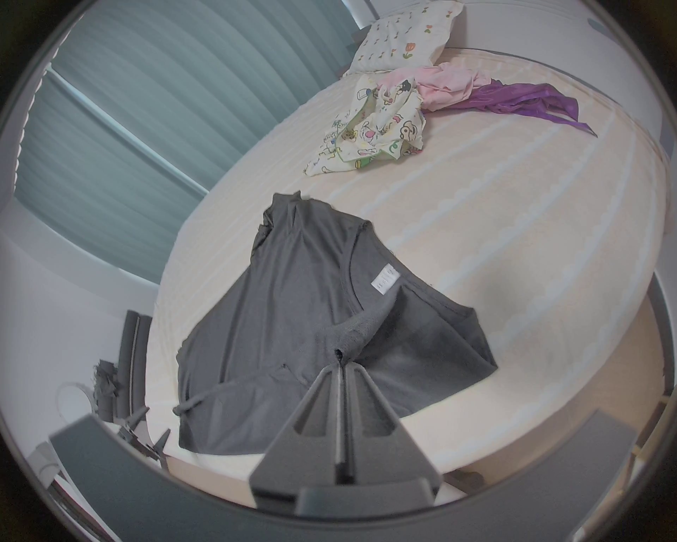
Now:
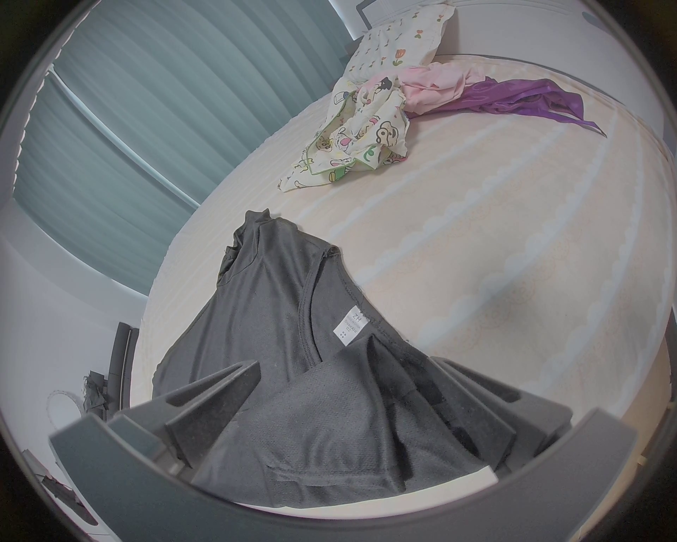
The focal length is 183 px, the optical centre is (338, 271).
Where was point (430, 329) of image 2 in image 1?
[445, 278]
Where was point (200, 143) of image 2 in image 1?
[208, 129]
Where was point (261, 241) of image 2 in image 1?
[299, 218]
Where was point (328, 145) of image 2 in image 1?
[352, 136]
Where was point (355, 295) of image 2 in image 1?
[388, 256]
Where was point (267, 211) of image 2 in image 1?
[298, 193]
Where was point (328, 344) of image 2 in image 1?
[367, 295]
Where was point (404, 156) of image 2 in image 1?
[420, 148]
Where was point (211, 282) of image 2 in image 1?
[240, 258]
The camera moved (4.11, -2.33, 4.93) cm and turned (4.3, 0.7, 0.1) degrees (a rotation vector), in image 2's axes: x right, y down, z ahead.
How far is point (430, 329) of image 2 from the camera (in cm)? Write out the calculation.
Same point in image 1: (445, 278)
Lens distortion: too large to triangulate
Depth ≈ 12.6 cm
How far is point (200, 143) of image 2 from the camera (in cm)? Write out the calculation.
Same point in image 1: (208, 129)
Lens distortion: too large to triangulate
Depth ≈ 96.8 cm
